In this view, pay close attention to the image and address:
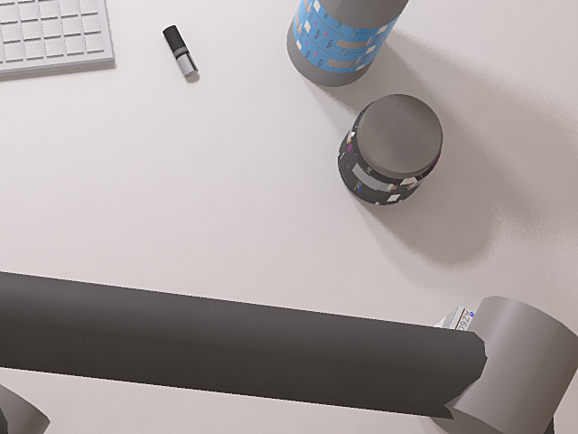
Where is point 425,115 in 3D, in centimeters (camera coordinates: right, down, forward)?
(12.5, -9.3, 156.2)

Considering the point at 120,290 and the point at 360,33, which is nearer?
the point at 120,290

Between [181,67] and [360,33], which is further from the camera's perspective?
[181,67]

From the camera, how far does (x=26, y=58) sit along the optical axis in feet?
5.25

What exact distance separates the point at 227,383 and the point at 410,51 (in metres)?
0.67

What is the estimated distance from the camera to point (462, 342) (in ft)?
3.71

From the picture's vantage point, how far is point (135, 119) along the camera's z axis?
5.310ft

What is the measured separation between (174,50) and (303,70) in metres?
0.12

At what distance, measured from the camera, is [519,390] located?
111.7 centimetres

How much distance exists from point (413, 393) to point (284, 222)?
0.52 m

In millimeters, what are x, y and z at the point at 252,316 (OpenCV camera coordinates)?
(-23, 64, 1096)

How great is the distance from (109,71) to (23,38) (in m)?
0.09

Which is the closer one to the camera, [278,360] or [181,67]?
[278,360]

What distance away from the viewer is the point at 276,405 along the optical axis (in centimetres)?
156.9

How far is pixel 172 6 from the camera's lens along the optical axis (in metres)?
1.65

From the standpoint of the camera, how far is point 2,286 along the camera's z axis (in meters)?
1.06

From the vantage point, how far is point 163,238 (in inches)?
62.71
